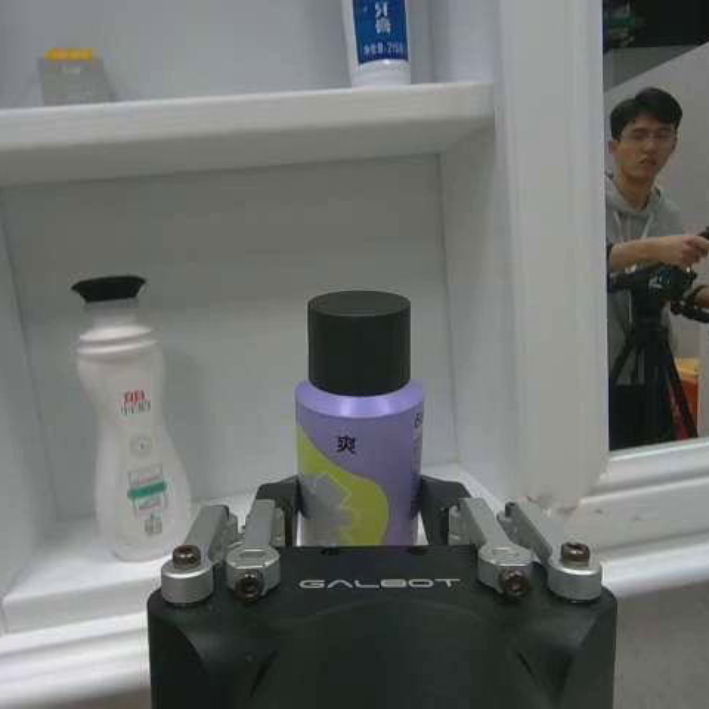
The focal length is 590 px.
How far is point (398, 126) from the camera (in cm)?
28.3
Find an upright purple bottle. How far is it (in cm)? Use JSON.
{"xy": [358, 442], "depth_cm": 18.7}
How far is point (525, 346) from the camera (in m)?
0.279
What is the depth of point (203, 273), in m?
0.361
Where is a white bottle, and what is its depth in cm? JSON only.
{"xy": [127, 423], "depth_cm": 29.7}
